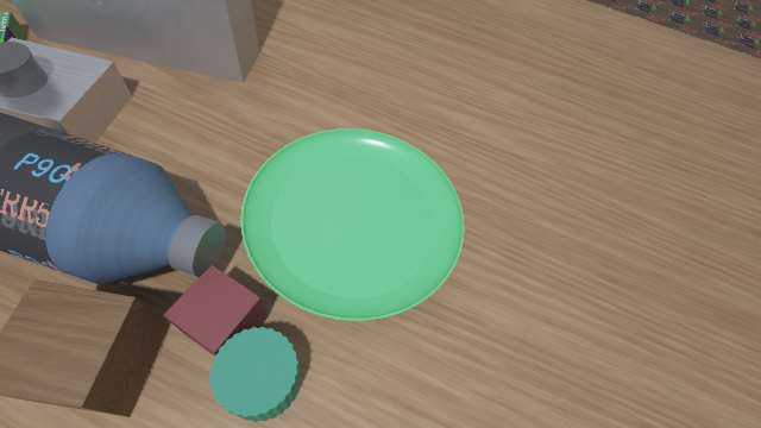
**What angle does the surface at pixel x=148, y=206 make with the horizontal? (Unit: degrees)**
roughly 37°

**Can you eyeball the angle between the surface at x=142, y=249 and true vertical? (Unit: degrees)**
roughly 30°

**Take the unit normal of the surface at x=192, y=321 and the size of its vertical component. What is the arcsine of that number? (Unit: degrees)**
roughly 90°

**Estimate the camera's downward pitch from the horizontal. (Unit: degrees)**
roughly 58°

